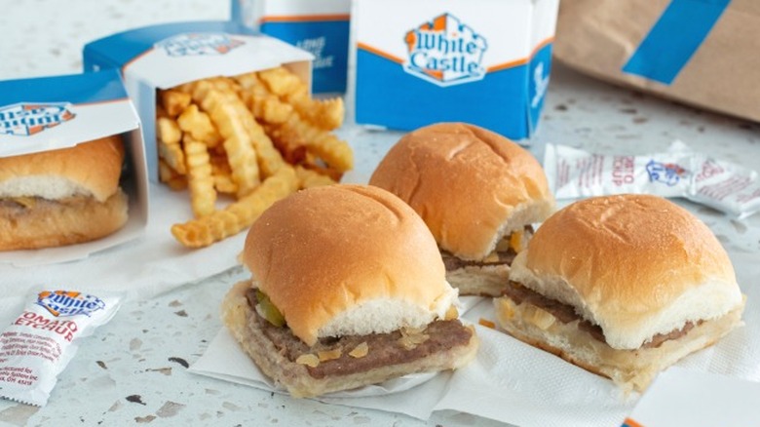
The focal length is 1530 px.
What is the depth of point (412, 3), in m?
0.600
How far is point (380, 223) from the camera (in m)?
0.450
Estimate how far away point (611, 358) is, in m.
0.449
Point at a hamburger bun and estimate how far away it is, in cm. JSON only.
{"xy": [345, 289], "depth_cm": 43.3}
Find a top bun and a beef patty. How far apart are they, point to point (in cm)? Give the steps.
Top bun: pixel (630, 267), depth ≈ 44.5 cm
Beef patty: pixel (375, 345), depth ≈ 44.2 cm
Difference in the image plane ≈ 7.8 cm
Depth difference = 44.5 − 44.2 = 0.3 cm
Total distance = √(difference in the image plane² + depth difference²) = √(7.8² + 0.3²) = 7.8 cm
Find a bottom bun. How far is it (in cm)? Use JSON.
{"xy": [310, 375], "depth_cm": 43.6}
